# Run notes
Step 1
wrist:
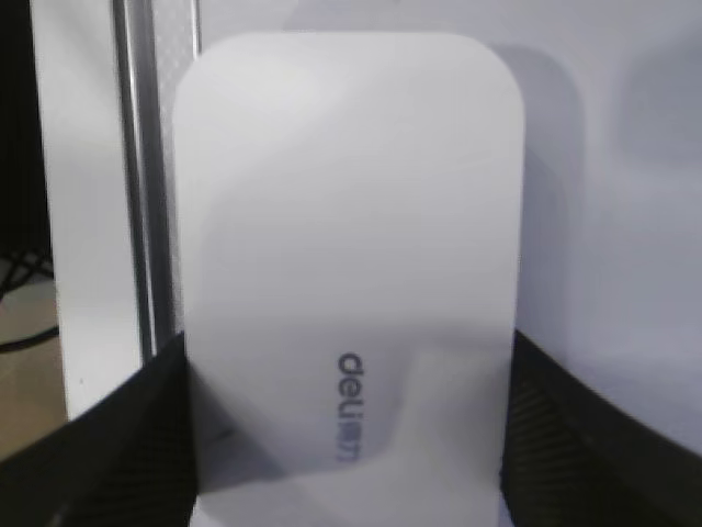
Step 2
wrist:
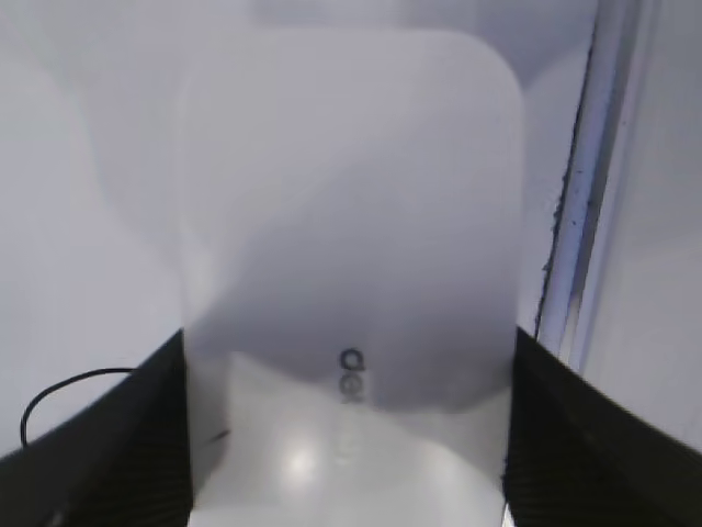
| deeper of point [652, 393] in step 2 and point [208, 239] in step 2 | point [652, 393] in step 2 |
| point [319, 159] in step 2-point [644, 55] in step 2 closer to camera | point [319, 159] in step 2 |
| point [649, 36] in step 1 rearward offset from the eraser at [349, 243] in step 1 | 3.5 centimetres |
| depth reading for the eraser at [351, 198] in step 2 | 9.1 centimetres |
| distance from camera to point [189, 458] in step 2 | 9.8 centimetres |
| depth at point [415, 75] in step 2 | 8.8 centimetres |
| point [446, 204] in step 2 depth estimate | 9.2 centimetres |
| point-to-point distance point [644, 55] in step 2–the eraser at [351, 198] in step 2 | 15.1 centimetres |
